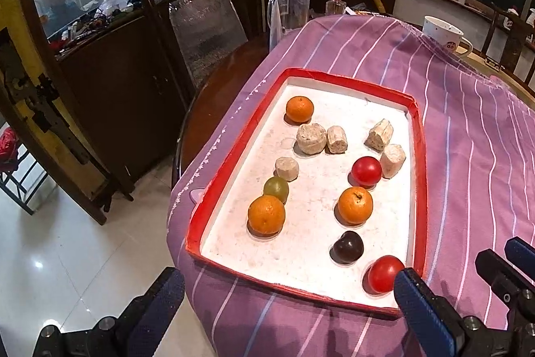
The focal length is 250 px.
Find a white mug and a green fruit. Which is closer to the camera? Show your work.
White mug: pixel (442, 37), depth: about 39.0 cm
Green fruit: pixel (275, 186), depth: about 23.7 cm
Comparison: 23.7 < 39.0
Closer to the camera: green fruit
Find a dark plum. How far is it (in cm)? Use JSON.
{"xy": [347, 246], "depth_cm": 20.5}
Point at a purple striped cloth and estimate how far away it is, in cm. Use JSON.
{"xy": [493, 151], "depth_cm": 29.3}
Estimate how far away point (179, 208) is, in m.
0.281
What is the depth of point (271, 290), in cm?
20.7
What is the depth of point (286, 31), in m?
0.523
